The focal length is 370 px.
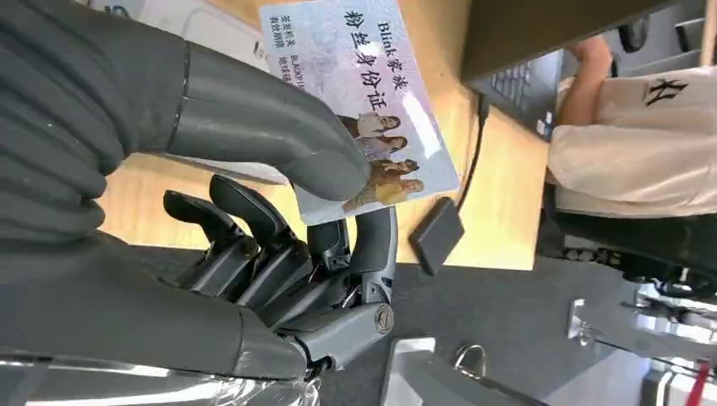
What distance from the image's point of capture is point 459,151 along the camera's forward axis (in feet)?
1.439

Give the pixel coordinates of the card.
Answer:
(373, 111)
